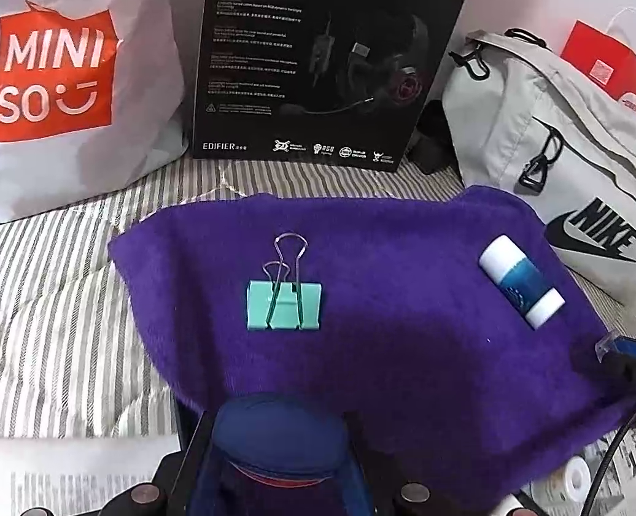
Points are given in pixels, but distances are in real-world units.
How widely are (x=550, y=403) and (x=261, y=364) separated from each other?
0.691 feet

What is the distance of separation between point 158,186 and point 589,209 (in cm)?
40.9

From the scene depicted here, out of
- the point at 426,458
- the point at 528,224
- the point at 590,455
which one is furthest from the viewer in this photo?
the point at 528,224

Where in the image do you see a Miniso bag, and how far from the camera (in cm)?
(51, 72), 16.1 cm

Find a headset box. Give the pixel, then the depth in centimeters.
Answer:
(321, 42), 27.5 centimeters

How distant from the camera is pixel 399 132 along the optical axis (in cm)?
36.0

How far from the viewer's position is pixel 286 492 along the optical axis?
148mm

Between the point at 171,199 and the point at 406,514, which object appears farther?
the point at 171,199

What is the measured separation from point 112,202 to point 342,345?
0.211m

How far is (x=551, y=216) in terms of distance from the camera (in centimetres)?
33.3

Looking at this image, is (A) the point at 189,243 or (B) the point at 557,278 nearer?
(A) the point at 189,243

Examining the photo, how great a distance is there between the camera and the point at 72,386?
0.163m

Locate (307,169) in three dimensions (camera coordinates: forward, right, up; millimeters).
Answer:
(358, -9, 86)

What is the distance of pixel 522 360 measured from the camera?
0.246 m

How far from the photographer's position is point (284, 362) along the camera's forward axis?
20.0 cm

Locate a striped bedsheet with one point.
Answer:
(27, 293)

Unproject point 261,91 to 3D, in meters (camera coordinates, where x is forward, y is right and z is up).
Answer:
(0.297, -0.044, 0.144)

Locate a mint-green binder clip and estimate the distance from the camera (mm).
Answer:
(283, 305), 211 mm

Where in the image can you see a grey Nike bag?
(585, 170)

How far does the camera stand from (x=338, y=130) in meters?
0.345

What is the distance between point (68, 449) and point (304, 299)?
153mm

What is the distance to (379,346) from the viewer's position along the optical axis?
223mm

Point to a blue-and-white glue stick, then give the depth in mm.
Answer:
(521, 281), 269 mm
